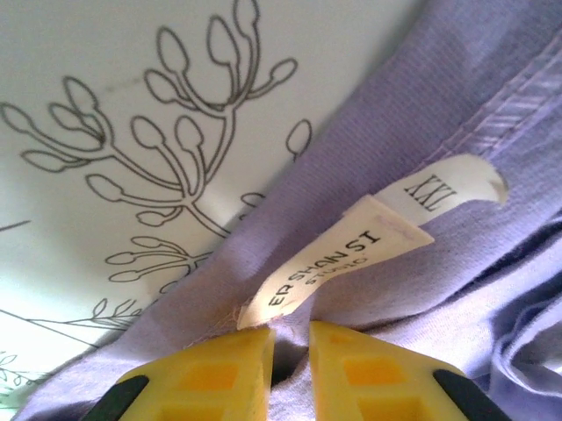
Looking through the camera, the cream neck label at x=334, y=263 is about 6.7 cm away.
The distance between the lens and the spot at x=298, y=270 is 6.7 cm.
The distance between the lens and the purple cloth at x=413, y=114 is 4.9 cm.
The spot at x=165, y=333 has a depth from the camera of 7.7 cm.
The distance of the spot at x=118, y=296 from the cream neck label at x=334, y=263 is about 4.3 cm.
The direct distance between the spot at x=460, y=207 and the spot at x=298, y=270 works out to 3.3 cm.
The z-distance from the camera to the spot at x=118, y=296 is 6.8 cm.
